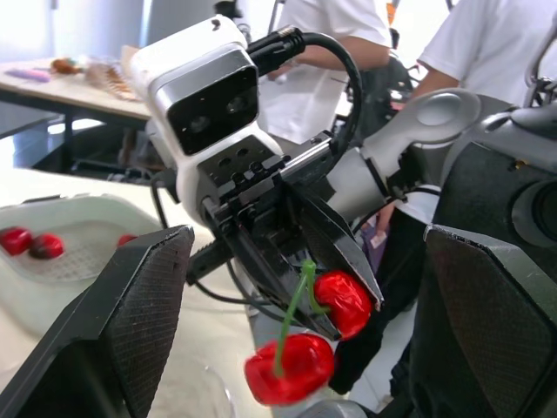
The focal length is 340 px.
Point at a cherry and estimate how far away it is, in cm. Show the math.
Location: (16, 239)
Edge pixels: (16, 227), (16, 254)
Apparent size = 254 - 227 = 27 px
True size ≈ 2.7 cm
Depth = focal length * true size / apparent size = 340 * 2.7 / 27 = 34.0 cm
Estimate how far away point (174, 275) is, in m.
0.09
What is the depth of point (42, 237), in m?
0.35
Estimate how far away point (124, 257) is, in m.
0.07
